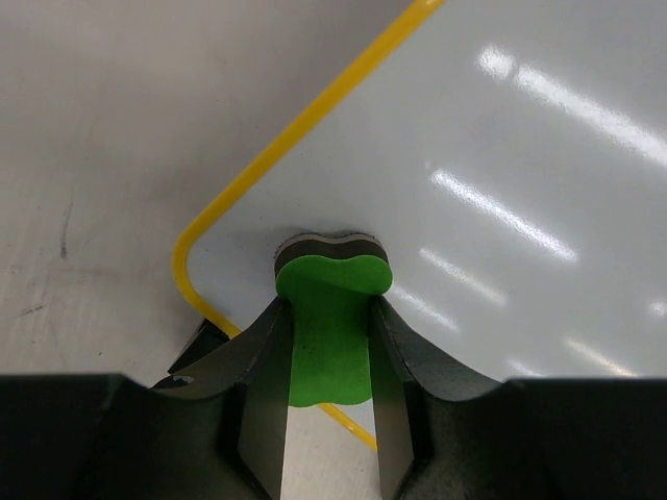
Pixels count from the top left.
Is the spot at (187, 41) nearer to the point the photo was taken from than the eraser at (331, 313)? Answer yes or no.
no
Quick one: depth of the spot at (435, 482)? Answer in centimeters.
It's roughly 6.1 centimeters from the lens.
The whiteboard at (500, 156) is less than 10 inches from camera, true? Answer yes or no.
yes
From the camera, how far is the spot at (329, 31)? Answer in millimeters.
Around 213 millimeters.
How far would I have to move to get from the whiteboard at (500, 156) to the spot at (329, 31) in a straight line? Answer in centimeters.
I'd say 13.1 centimeters.
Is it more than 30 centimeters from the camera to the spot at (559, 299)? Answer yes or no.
no
